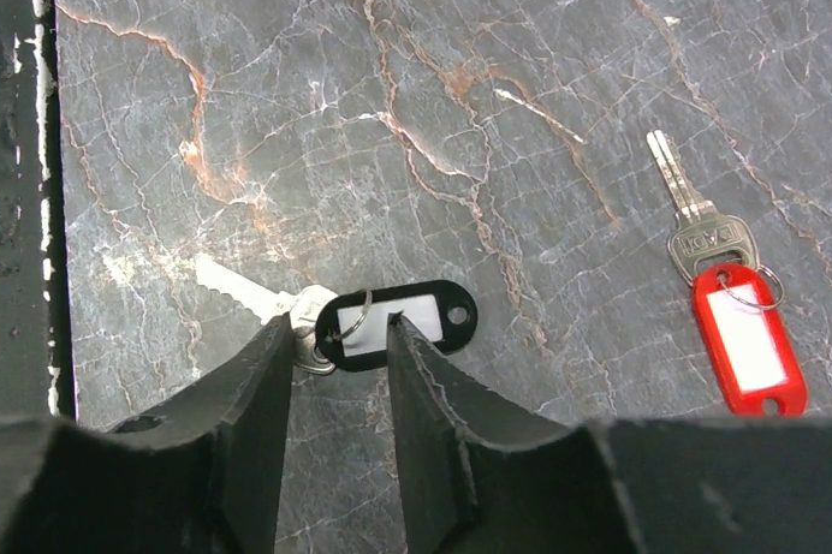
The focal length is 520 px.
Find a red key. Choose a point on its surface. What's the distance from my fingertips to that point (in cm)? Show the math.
Where the fingertips would meet: pixel (339, 325), depth ≈ 15.0 cm
Red key: pixel (742, 328), depth ≈ 15.0 cm
Ahead = object depth − fingertip depth = 15.0 − 15.0 = 0.0 cm
Right of the fingertips ≈ 11.8 cm
Down from the fingertips ≈ 0.1 cm
Straight-line distance = √(ahead² + right² + down²) = √(0.0² + 11.8² + 0.1²) = 11.8 cm
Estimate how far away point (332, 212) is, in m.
0.166
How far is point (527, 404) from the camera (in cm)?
15.2
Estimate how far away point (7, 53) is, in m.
0.181
